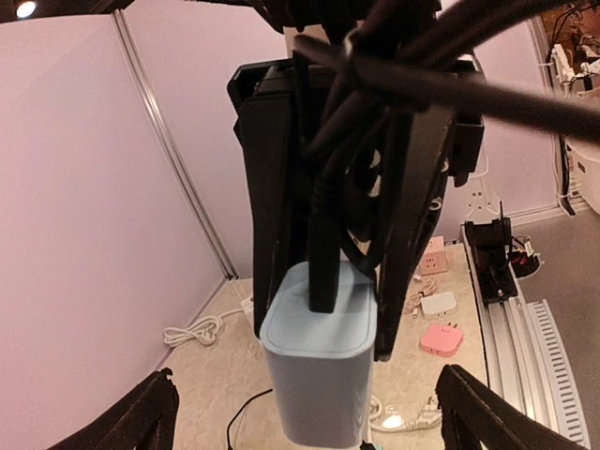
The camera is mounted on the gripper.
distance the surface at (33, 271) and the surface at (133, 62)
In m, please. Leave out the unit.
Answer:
0.663
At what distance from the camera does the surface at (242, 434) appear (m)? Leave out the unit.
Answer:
0.470
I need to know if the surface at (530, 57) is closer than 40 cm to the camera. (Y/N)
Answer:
N
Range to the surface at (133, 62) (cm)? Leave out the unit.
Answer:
82.5
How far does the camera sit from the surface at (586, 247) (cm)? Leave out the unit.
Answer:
51.0
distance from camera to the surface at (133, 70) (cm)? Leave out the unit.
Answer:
83.8
